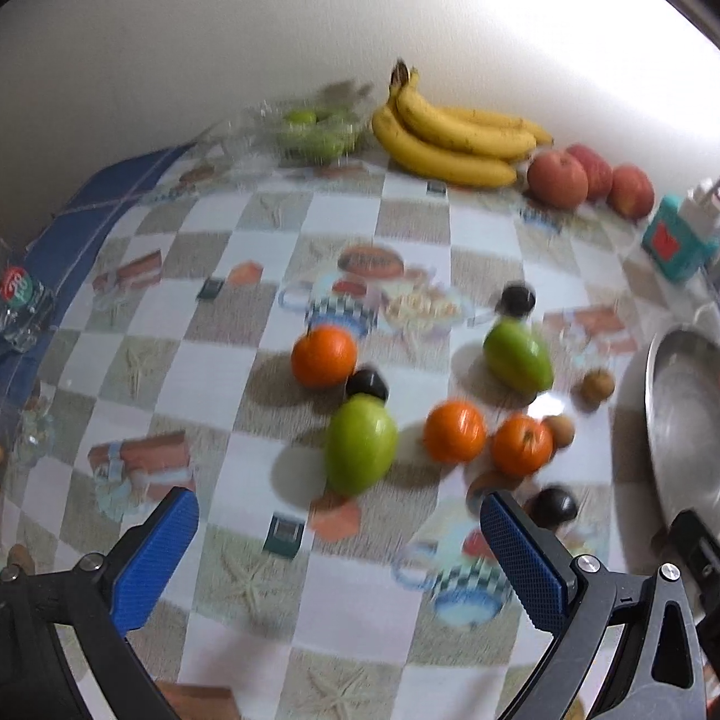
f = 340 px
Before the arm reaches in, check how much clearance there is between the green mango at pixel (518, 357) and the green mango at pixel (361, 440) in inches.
3.1

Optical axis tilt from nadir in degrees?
29

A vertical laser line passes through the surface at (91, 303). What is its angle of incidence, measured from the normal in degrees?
0

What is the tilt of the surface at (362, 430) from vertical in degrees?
85

